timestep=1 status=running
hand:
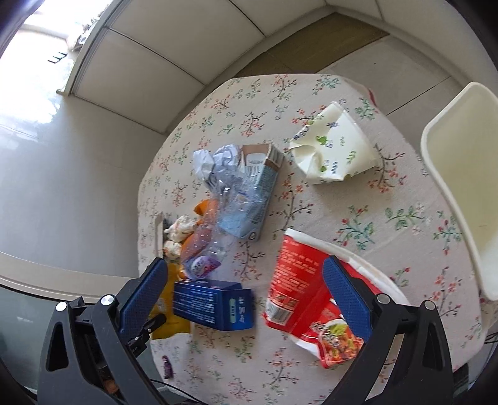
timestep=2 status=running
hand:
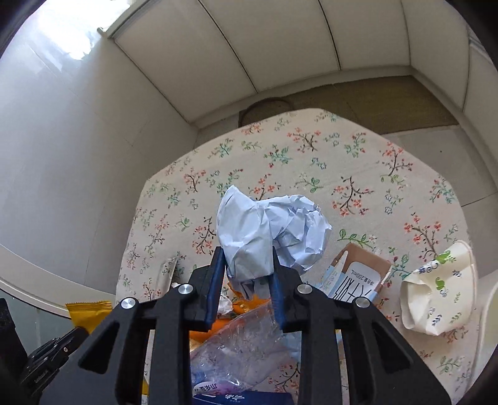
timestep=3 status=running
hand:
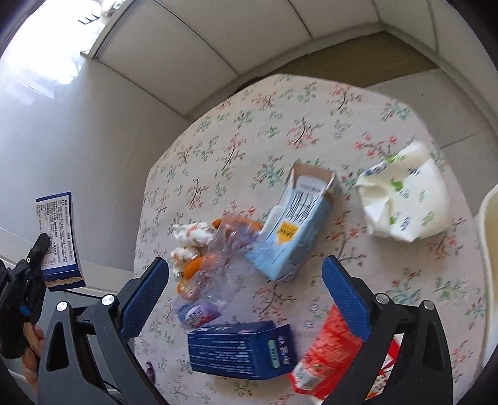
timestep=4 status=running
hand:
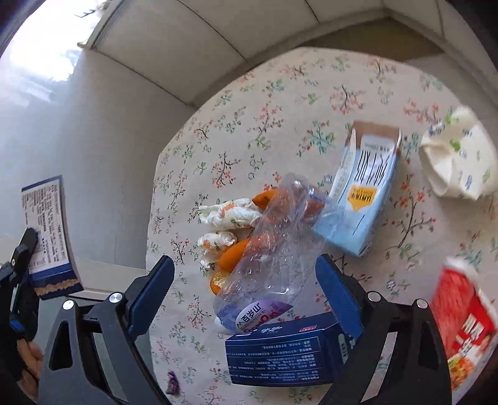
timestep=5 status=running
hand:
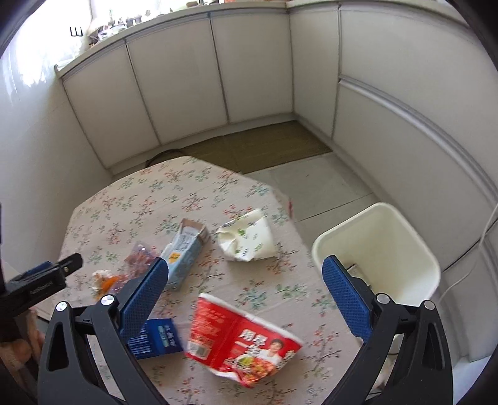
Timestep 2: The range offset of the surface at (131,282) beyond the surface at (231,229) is 204 millimetres.
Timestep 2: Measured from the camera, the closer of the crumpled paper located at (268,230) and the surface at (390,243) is the crumpled paper located at (268,230).
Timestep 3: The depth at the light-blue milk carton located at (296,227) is 174 millimetres.
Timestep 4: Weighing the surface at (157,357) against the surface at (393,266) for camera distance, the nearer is the surface at (393,266).
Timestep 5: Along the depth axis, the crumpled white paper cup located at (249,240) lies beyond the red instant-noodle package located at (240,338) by 92 millimetres.
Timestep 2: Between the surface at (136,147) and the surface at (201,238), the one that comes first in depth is the surface at (201,238).
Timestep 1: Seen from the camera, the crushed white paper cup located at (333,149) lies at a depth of 175 millimetres.
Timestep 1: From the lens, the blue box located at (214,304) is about 212 millimetres away.
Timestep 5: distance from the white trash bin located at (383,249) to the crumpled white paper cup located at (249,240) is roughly 335 millimetres
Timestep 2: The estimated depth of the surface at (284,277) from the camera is 86 millimetres.
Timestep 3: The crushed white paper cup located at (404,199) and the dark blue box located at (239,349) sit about 207 millimetres from each other.
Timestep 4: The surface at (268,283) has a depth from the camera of 146 millimetres.
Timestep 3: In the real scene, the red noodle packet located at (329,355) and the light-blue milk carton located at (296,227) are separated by 118 millimetres, point to point.
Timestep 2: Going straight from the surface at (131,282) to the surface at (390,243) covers 425 millimetres.
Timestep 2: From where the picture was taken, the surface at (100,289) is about 388 millimetres away.
